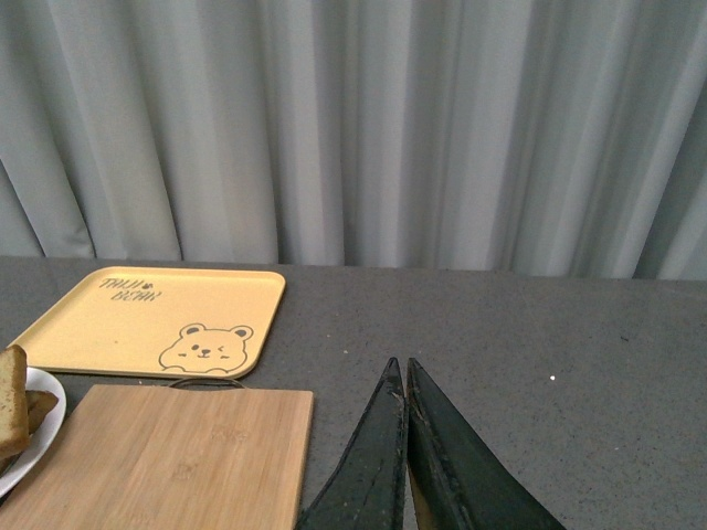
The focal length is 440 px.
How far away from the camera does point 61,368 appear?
19.79 inches

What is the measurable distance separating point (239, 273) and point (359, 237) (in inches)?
8.03

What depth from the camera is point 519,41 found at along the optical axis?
54.5 centimetres

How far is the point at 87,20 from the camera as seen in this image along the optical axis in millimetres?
534

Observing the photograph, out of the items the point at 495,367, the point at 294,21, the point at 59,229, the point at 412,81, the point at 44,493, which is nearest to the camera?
the point at 44,493

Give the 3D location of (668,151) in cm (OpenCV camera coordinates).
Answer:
(43.2, -16.3, 59.9)

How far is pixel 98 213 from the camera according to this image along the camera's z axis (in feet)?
2.319

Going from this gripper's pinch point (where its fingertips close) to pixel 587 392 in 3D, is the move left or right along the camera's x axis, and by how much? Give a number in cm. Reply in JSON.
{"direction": "right", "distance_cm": 24.7}

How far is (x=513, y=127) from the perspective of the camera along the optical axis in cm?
60.0

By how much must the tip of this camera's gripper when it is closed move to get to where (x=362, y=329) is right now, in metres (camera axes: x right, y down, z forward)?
(0.003, 0.055, 0.477)

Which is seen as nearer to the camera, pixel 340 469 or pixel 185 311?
pixel 340 469

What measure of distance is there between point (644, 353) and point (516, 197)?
28.0 centimetres

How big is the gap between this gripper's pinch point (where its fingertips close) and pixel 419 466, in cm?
2.5

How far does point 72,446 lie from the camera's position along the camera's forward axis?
404mm

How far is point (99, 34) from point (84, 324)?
0.373 metres

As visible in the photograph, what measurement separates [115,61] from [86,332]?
356mm

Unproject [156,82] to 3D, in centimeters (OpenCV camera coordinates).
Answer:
(-27.6, -26.3, 60.9)

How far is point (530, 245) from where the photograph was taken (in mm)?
719

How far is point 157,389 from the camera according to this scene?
18.31 inches

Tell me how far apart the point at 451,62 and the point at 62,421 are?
62.0cm

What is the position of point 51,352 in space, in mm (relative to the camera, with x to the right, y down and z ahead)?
(-373, 102, 537)

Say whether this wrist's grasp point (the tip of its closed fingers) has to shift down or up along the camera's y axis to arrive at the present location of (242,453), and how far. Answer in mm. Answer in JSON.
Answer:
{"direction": "down", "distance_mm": 142}

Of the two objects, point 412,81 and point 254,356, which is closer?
point 254,356

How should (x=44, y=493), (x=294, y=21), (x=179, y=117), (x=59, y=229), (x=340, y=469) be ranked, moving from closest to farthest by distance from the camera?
(x=340, y=469)
(x=44, y=493)
(x=294, y=21)
(x=179, y=117)
(x=59, y=229)

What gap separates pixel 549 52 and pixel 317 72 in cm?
30.8

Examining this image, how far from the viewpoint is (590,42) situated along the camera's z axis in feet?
1.820

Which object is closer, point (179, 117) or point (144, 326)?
point (144, 326)
